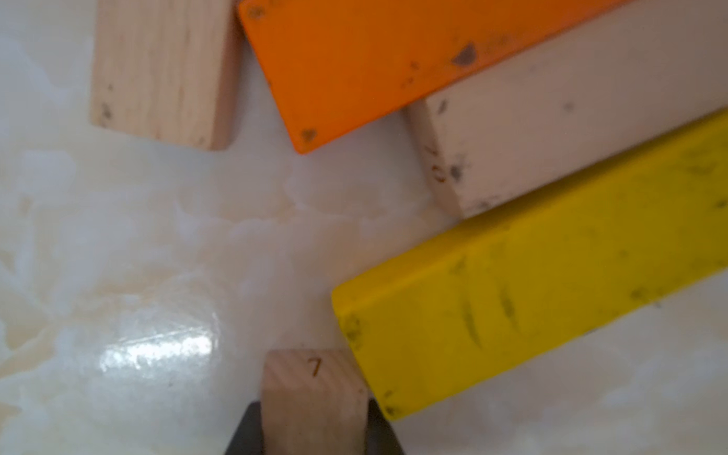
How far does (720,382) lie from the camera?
0.377 ft

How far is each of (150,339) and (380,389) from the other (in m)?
0.06

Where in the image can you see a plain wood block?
(314, 375)

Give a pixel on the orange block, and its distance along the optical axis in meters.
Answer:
[459, 5], 0.068 meters

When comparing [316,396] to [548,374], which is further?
[548,374]

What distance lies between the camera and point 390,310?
0.256ft

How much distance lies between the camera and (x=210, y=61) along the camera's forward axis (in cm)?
6.2

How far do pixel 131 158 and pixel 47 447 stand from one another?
0.274 ft

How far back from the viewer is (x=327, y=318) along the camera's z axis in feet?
0.30

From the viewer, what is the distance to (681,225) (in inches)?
3.27

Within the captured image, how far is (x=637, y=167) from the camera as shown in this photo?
80 millimetres

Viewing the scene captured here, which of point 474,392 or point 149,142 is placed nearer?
point 149,142

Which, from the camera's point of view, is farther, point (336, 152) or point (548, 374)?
point (548, 374)

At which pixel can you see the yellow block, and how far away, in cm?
(569, 261), 8.1 cm

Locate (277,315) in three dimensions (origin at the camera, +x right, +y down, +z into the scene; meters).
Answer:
(-0.023, 0.022, 0.090)

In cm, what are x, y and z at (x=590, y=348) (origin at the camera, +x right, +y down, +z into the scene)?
(5.9, 3.0, 10.7)

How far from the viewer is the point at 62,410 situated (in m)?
0.09

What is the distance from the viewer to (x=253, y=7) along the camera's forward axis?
6.2 cm

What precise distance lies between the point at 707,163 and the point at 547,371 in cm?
5.7

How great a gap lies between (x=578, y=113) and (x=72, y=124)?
0.358 ft
